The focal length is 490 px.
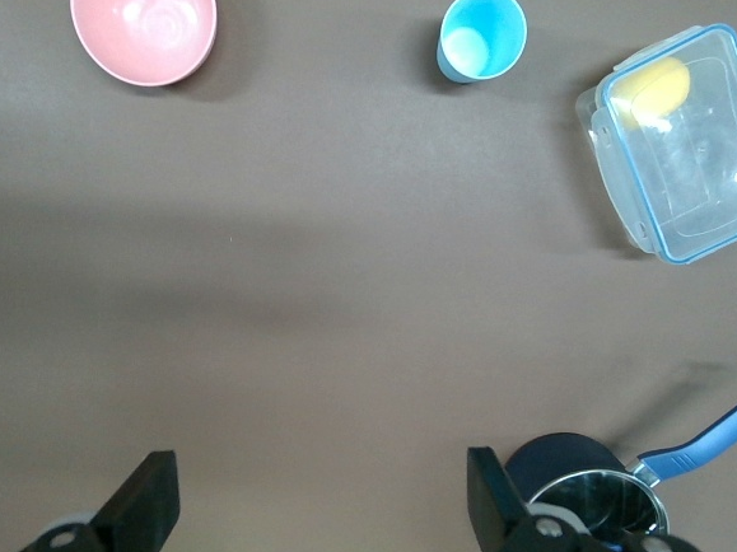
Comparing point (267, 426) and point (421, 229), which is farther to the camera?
point (267, 426)

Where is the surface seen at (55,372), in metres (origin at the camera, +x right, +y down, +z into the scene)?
(-0.368, 0.113, 0.565)

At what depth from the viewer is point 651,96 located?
462 millimetres

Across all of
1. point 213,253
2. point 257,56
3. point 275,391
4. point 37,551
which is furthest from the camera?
point 275,391

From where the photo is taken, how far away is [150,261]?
21.37 inches

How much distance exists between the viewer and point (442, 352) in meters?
0.578

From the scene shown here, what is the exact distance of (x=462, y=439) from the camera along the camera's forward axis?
603 mm

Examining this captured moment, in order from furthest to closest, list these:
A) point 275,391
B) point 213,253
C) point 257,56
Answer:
point 275,391 > point 213,253 > point 257,56

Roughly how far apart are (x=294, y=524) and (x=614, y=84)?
609 mm

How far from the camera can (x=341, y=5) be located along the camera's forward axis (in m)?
0.496

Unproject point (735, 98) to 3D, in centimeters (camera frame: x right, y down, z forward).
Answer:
(34.6, -16.8, 46.9)

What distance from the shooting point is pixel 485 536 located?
0.128 metres

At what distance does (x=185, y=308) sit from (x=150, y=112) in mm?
215

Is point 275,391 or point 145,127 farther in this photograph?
point 275,391

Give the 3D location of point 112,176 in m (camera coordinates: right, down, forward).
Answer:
(-0.276, -0.108, 0.522)

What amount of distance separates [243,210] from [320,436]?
0.932ft

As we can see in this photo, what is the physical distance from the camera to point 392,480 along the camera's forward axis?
2.007 feet

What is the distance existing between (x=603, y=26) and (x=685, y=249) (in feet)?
0.800

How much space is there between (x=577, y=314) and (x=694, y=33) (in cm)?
29.8

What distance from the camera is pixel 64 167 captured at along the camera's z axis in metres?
0.518

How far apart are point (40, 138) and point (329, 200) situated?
0.314m

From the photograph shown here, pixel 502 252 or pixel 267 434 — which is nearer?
pixel 502 252

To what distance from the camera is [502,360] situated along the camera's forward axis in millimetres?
583
